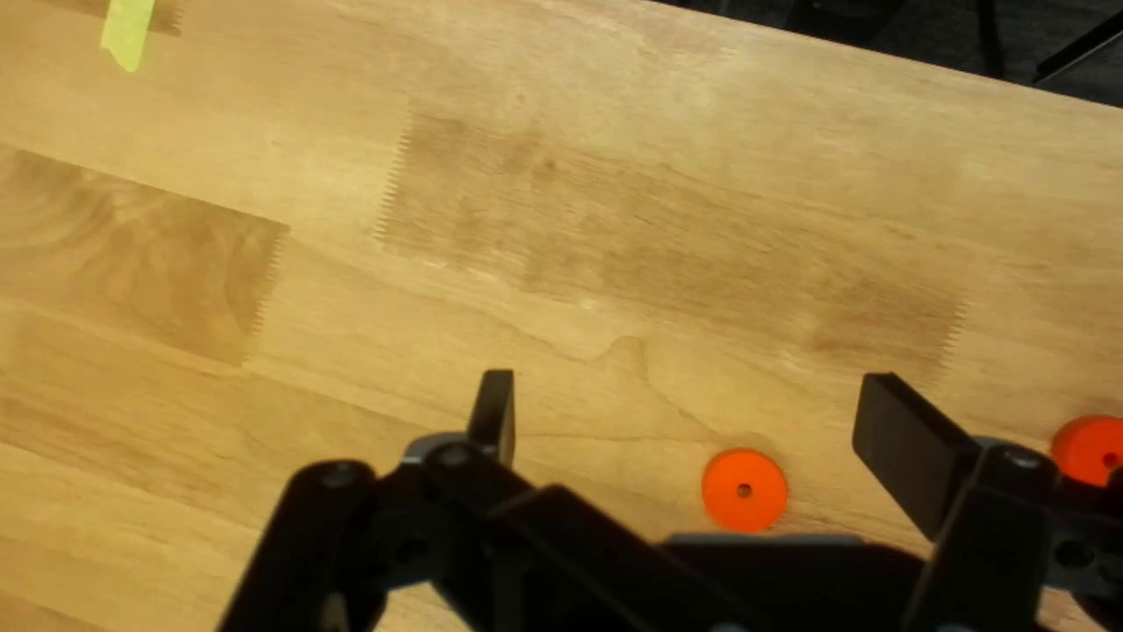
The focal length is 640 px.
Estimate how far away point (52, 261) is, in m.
0.351
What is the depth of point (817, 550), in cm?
9.4
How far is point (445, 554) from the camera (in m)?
0.116
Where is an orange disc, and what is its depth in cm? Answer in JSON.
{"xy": [742, 479], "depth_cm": 28.8}
